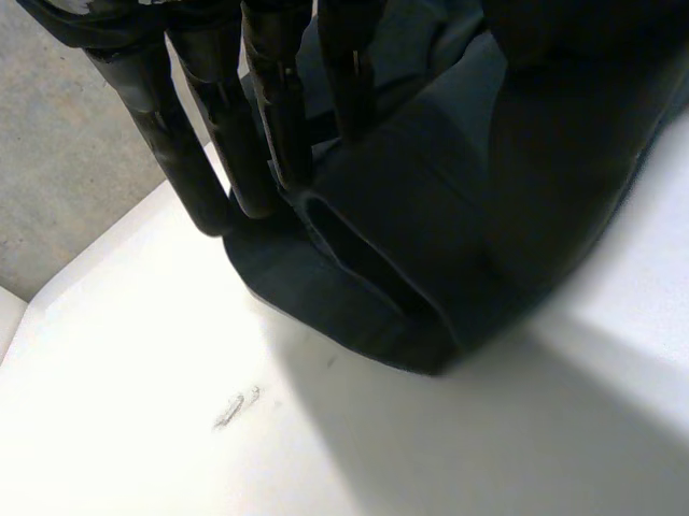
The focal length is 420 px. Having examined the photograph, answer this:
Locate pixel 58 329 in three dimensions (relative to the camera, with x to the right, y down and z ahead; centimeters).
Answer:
(-30.0, 7.1, 43.8)

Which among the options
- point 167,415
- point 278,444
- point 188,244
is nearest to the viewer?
point 278,444

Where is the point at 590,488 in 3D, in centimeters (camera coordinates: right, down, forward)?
(5.8, 5.4, 10.0)

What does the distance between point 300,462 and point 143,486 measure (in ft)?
0.301

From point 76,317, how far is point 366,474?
16.06 inches

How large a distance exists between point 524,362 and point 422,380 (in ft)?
0.112

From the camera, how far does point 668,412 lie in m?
0.102

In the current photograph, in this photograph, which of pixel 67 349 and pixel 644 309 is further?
pixel 67 349

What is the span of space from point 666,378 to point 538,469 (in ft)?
0.130

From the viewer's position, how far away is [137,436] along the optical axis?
221 millimetres

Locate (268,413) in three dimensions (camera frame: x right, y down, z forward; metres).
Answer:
(-0.032, 0.064, 0.177)

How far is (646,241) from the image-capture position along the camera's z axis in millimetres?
132

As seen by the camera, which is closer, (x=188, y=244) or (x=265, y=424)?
(x=265, y=424)

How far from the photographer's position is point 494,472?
11.3cm

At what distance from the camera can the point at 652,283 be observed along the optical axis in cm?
12.3

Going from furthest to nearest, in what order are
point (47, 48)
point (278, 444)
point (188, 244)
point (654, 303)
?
1. point (47, 48)
2. point (188, 244)
3. point (278, 444)
4. point (654, 303)

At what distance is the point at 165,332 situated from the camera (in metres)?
0.284

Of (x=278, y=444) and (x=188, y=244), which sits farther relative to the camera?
(x=188, y=244)

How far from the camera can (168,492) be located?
17.9 cm

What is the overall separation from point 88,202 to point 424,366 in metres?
0.662

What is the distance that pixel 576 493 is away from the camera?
100 mm

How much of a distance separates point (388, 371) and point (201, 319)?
0.153 meters

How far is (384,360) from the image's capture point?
0.511 feet
